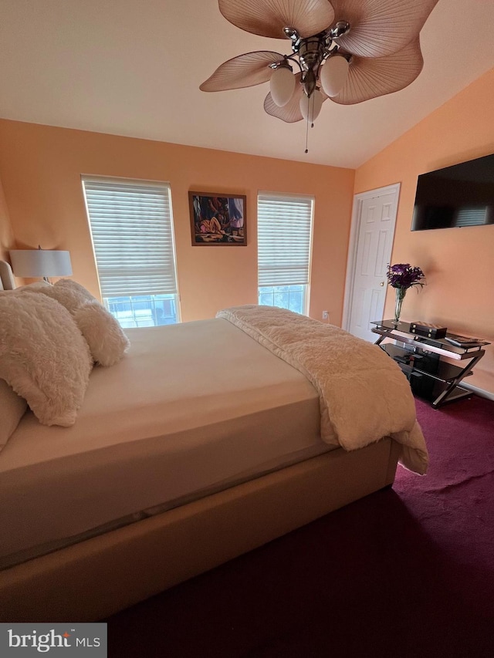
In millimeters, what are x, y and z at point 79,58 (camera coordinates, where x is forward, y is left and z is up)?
(1764, 1118, 1813)

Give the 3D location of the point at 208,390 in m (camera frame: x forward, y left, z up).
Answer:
(1.12, 0.16, -0.26)

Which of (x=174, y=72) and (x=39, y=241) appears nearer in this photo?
(x=174, y=72)

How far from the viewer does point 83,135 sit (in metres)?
2.43

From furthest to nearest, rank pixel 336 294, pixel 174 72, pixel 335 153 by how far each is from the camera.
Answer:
pixel 336 294
pixel 335 153
pixel 174 72

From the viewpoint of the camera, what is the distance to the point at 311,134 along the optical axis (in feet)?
9.24

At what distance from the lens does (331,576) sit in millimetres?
1144

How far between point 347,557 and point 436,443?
1172 mm

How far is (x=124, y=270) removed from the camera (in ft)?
9.37

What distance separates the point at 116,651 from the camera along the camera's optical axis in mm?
929

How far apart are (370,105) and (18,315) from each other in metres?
3.23

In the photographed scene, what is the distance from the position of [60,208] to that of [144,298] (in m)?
1.13

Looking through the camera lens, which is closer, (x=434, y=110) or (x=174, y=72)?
(x=174, y=72)

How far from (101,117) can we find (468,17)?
9.09 feet

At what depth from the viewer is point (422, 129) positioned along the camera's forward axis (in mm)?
2777

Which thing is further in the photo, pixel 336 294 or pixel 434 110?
pixel 336 294

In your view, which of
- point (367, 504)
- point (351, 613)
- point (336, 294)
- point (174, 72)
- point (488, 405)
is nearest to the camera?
point (351, 613)

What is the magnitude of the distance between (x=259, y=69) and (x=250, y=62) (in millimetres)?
98

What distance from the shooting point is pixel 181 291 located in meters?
3.12

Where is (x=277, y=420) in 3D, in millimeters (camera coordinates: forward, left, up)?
(1062, -123, -370)

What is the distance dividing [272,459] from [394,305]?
3004 millimetres

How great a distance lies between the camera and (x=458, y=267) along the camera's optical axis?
103 inches

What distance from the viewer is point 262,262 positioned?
350 centimetres
